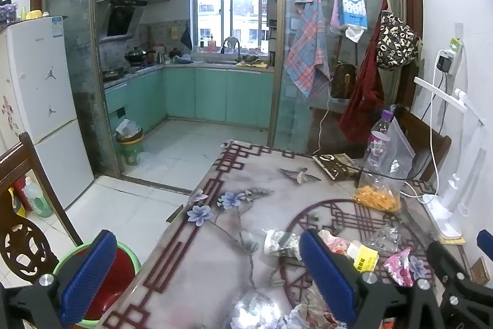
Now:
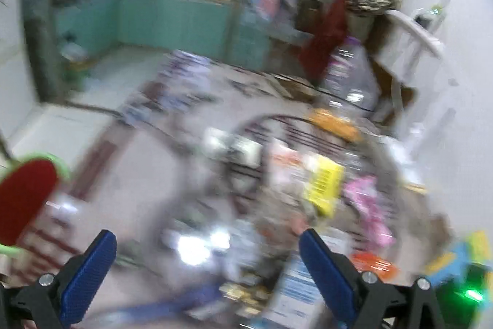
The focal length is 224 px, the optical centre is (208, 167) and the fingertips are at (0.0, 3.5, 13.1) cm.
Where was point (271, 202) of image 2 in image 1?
[315, 297]
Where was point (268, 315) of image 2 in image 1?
out of view
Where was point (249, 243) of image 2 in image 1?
[295, 326]
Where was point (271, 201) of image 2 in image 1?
[314, 297]
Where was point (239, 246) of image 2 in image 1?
out of view
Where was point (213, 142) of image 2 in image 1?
[268, 242]
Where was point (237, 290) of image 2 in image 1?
out of view
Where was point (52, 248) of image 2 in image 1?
out of view
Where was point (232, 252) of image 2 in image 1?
out of view
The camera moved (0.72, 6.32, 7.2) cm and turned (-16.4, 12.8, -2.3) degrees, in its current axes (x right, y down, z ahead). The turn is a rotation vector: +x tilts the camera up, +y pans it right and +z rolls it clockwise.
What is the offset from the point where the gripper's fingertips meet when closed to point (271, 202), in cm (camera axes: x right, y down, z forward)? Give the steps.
Match in image 1: (315, 297)
Lens distortion: too large to triangulate
Depth ≈ 23.4 cm
Right of the camera ≈ 6.8 cm
Down from the camera ≈ 3.8 cm
From the fingertips = (right, down, depth) − fingertips = (6.8, 3.8, 23.4) − (0.0, 3.5, 13.1) = (6.8, 0.3, 10.3) cm
Between the fingers? no
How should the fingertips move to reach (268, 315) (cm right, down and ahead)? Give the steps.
Match in image 1: out of view, so can't triangulate
Depth ≈ 20.3 cm
Right of the camera ≈ 6.6 cm
Down from the camera ≈ 16.5 cm
From the fingertips = (right, down, depth) − fingertips = (6.6, 16.5, 20.3) − (0.0, 3.5, 13.1) = (6.6, 13.0, 7.2) cm
Between the fingers? no
